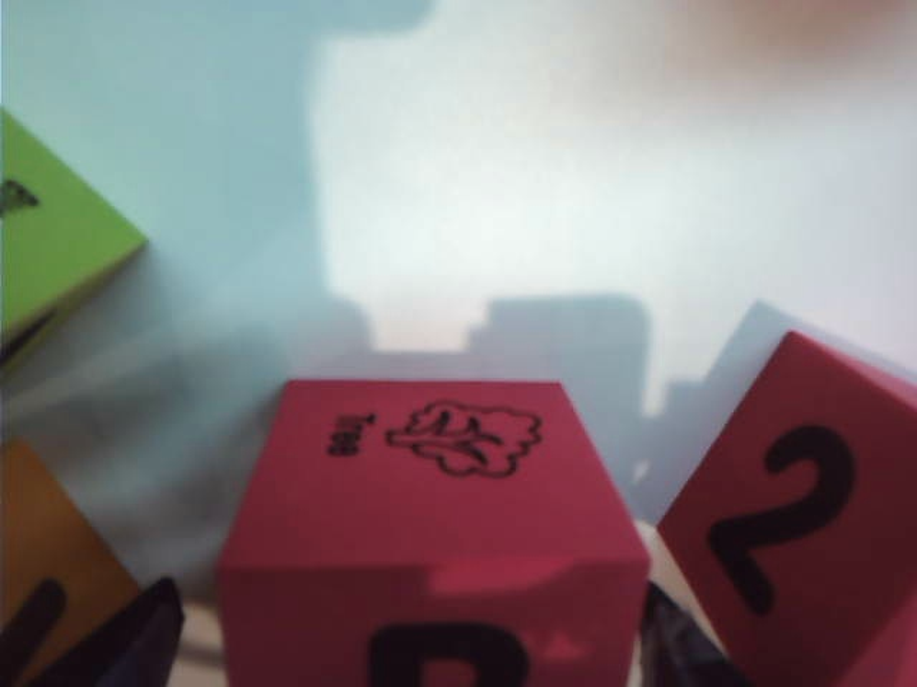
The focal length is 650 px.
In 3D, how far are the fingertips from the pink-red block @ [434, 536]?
2.3 cm.
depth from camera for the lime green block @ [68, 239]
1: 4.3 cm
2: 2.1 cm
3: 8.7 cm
3
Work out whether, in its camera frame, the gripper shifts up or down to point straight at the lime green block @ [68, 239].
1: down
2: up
2
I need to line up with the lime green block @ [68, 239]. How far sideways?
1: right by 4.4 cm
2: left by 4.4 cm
2
